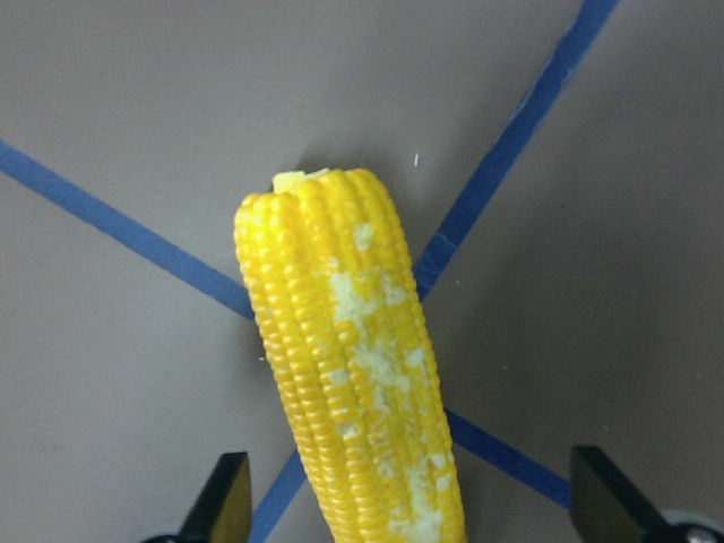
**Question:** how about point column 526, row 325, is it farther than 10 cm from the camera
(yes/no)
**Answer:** yes

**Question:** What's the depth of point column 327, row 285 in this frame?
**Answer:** approximately 15 cm

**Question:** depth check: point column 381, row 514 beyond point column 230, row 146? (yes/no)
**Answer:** no

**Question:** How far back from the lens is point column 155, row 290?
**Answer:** approximately 20 cm

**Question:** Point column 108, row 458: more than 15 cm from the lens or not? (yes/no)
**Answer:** yes

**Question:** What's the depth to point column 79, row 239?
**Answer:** approximately 19 cm

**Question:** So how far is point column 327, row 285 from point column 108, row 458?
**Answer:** approximately 13 cm

